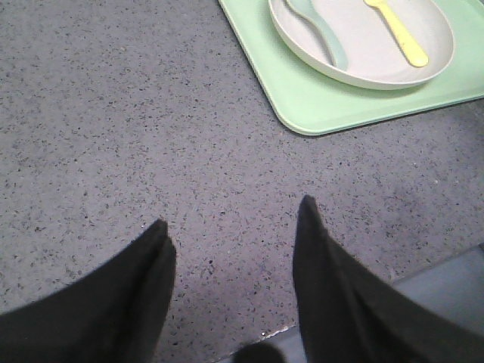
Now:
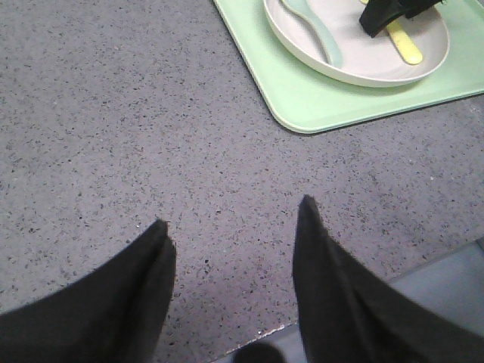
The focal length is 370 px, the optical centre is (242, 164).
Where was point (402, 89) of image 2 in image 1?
[408, 92]
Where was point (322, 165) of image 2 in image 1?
[326, 168]
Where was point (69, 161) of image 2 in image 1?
[75, 161]
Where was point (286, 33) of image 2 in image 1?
[291, 35]
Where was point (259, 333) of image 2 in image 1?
[263, 334]
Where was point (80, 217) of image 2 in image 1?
[85, 216]
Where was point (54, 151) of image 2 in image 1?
[60, 151]
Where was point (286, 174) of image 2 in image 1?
[290, 176]
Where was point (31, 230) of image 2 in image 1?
[37, 229]
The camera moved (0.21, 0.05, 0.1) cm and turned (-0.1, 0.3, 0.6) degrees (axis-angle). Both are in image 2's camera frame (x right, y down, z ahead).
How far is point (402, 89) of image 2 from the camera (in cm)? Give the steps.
In image 1: (408, 92)
Lens distortion: small
With the camera's turn undone = (408, 92) rotated by (0.1, -0.3, -0.6) degrees = (405, 90)
Parallax in x = 405 - 402 = 3 px, too small to triangulate
Depth by eye ~ 41.4 cm
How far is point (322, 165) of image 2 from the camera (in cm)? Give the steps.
In image 1: (326, 168)
Lens distortion: small
With the camera's turn undone = (326, 168) rotated by (0.1, -0.3, -0.6) degrees = (324, 166)
Parallax in x = 324 - 322 = 2 px, too small to triangulate
Depth by eye ~ 34.4 cm
